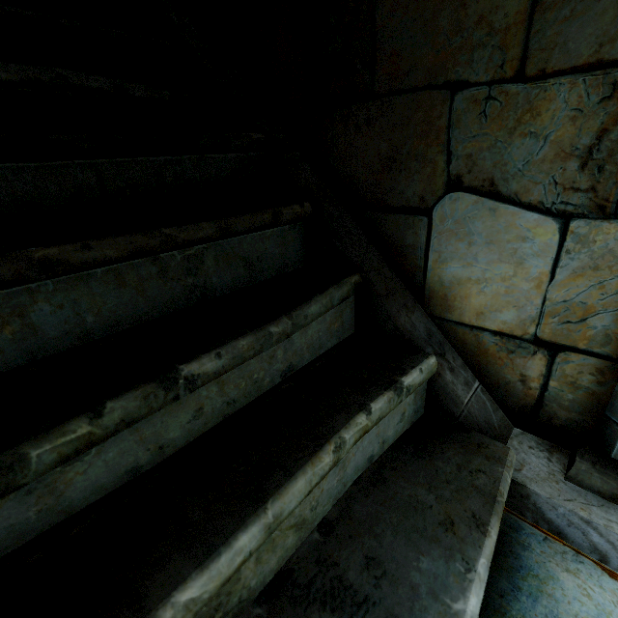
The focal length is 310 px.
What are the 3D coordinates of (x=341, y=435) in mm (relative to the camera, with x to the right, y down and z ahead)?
(90, 355, 863)

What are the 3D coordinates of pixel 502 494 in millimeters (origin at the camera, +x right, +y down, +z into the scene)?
(596, 572, 951)

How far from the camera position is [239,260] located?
118 centimetres

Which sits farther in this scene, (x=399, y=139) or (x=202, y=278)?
(x=399, y=139)

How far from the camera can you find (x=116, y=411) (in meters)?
0.69

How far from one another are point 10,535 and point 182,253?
2.51ft

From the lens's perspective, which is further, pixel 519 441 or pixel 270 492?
pixel 519 441

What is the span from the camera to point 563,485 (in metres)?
1.07

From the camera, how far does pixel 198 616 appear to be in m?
0.60

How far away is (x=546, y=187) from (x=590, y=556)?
47.5 inches

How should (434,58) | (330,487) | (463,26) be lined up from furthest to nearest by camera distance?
(434,58) → (463,26) → (330,487)

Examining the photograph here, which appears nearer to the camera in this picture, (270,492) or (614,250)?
(270,492)

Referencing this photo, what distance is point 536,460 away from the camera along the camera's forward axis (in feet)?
3.80

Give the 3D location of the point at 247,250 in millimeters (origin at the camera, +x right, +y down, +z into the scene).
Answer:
(-237, -226, 1196)

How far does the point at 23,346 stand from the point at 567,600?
65.5 inches

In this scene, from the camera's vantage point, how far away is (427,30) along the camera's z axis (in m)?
1.10

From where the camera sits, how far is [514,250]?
3.76 feet

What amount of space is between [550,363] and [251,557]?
122cm

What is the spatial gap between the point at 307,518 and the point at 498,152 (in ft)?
4.33

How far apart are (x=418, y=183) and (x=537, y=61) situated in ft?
1.60

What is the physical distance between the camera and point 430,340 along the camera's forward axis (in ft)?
4.37

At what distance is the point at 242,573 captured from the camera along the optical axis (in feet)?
2.23

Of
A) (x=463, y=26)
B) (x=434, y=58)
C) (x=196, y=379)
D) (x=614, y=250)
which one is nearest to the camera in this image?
(x=196, y=379)
